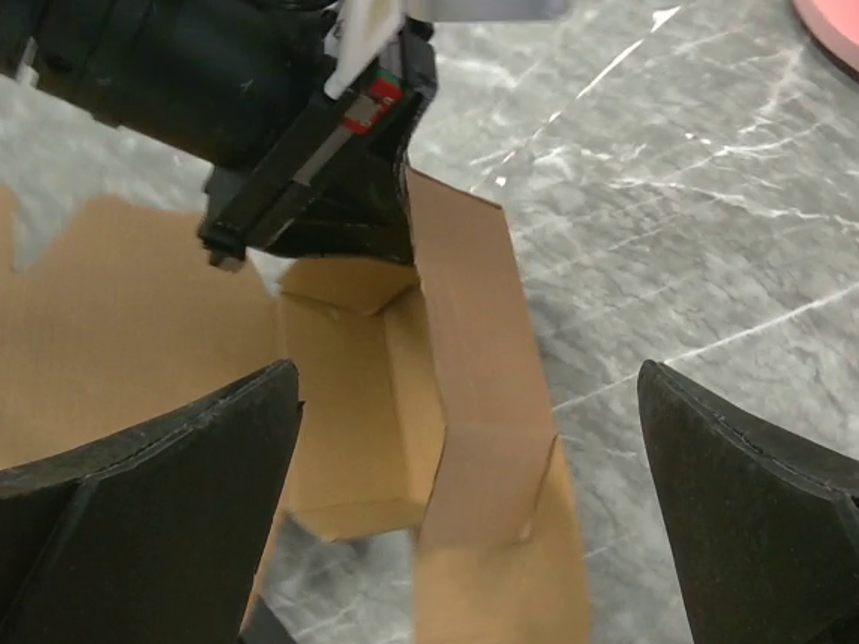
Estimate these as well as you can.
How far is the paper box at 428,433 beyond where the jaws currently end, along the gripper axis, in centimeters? About 5.6 centimeters.
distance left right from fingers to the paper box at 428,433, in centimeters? Left by 2.5 centimeters.
